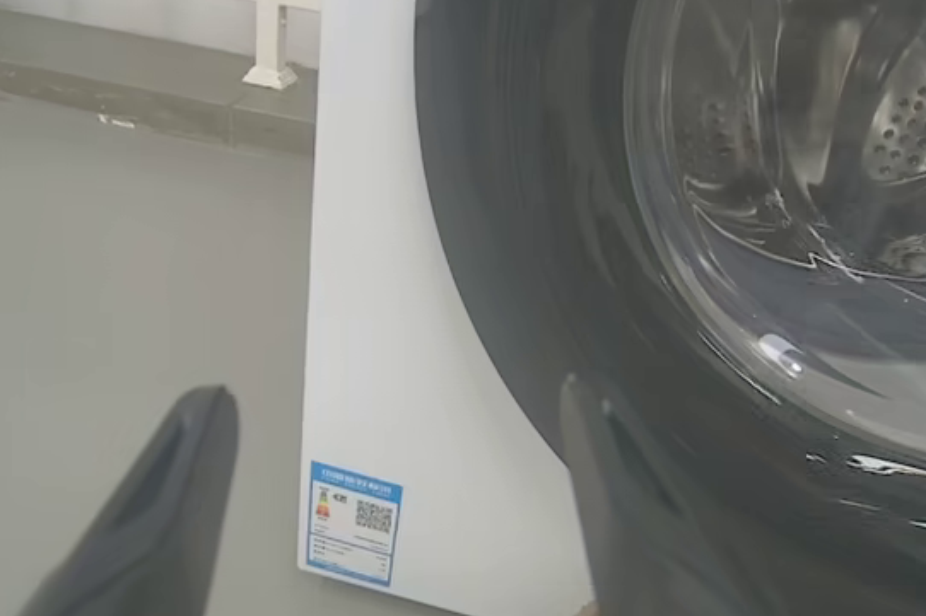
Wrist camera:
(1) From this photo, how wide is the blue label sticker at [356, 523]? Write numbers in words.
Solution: seven centimetres
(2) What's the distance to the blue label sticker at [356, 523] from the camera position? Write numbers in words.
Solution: sixty centimetres
